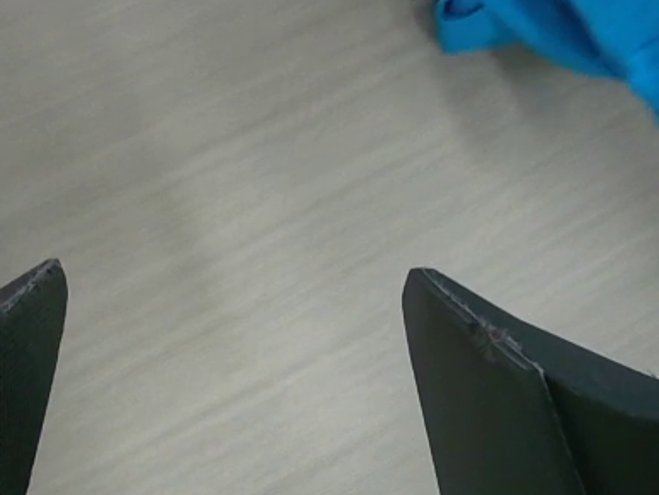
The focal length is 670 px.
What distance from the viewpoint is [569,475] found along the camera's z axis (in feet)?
0.268

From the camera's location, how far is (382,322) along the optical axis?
1.503ft

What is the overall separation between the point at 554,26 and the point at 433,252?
0.164m

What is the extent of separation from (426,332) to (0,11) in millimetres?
388

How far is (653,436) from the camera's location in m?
0.066

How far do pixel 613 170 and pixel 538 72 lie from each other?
0.289 ft

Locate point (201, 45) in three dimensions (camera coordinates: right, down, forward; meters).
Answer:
(-0.084, -0.134, 0.428)

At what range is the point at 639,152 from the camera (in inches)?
19.55

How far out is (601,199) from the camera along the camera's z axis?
1.610ft

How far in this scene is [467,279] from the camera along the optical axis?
0.471 meters

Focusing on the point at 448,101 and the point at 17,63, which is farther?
the point at 448,101

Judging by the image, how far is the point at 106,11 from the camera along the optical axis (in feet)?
1.360

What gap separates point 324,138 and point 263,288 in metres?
0.108

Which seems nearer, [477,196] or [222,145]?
[222,145]

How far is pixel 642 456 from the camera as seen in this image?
0.221 ft

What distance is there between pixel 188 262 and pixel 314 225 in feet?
0.284

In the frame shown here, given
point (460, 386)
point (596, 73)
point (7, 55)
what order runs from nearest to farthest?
point (460, 386) → point (7, 55) → point (596, 73)

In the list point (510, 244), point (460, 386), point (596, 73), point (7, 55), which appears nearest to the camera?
point (460, 386)

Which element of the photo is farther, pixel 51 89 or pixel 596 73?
pixel 596 73

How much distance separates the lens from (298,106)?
17.45 inches

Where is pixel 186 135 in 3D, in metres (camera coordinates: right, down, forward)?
(-0.094, -0.074, 0.428)

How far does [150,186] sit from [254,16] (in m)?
0.134

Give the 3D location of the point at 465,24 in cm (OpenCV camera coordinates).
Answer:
(8.7, -14.3, 42.9)
